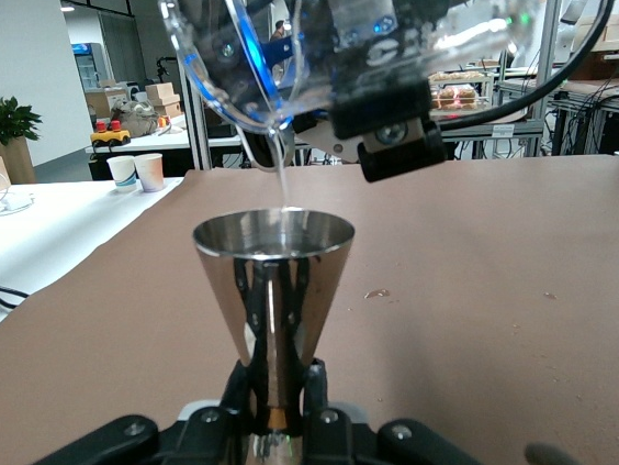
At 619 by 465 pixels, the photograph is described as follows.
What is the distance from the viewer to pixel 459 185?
0.94 metres

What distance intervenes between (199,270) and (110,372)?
0.736 feet

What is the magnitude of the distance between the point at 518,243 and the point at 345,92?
1.839 ft

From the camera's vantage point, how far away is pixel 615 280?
52.8cm

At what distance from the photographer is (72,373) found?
1.395 feet

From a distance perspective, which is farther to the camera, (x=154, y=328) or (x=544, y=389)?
(x=154, y=328)

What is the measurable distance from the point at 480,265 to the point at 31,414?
54.4 centimetres

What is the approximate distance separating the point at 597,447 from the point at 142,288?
0.53 meters

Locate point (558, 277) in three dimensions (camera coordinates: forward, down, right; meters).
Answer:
(0.546, 0.058, 0.320)

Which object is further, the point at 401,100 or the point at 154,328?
the point at 154,328

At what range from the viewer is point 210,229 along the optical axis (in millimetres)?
135

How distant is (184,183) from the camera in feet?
3.65

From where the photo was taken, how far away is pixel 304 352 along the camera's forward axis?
12.8 centimetres

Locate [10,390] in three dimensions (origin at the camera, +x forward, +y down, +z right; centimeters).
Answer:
(40.6, 15.4, -29.1)

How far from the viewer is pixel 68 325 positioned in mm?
510

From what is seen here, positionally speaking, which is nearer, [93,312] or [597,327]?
[597,327]

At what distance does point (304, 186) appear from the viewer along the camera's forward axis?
1.01 m

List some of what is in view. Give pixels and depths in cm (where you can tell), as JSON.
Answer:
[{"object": "thin stream", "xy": [281, 174]}, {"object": "clear cup", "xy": [248, 46]}, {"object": "metal cup", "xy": [272, 289], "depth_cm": 11.2}]
